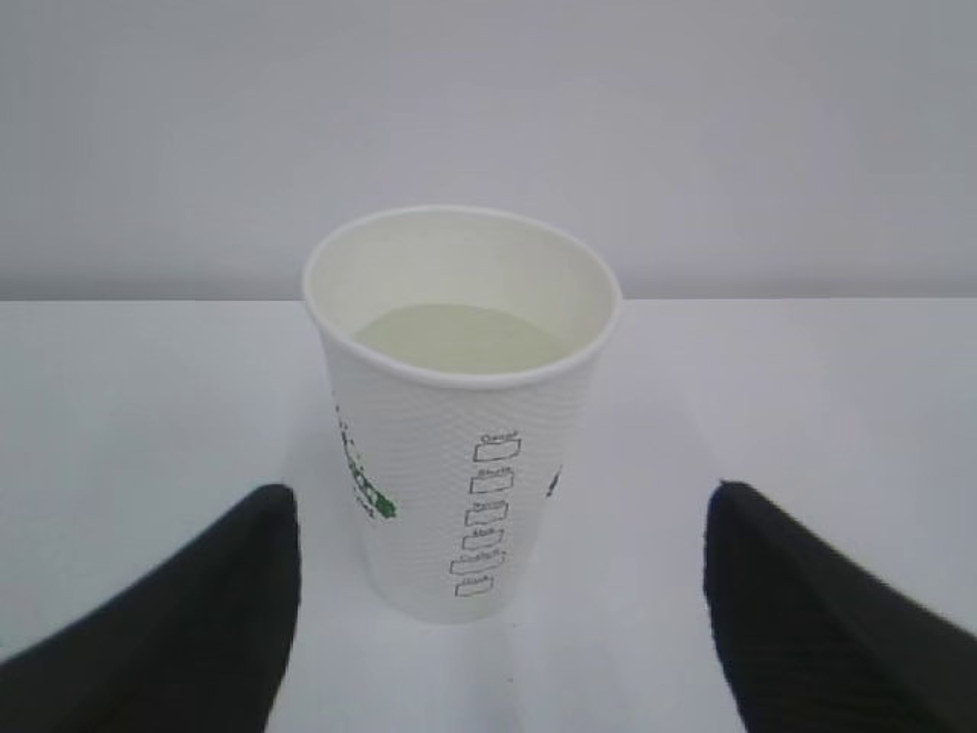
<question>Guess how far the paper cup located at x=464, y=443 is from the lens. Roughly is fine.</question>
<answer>About 0.18 metres.</answer>
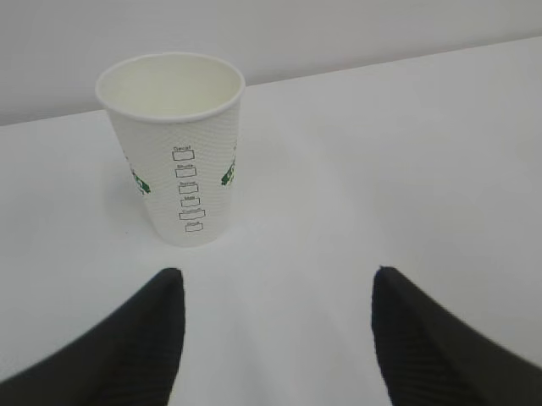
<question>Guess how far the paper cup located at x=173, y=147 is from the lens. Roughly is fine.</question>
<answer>About 0.23 metres.</answer>
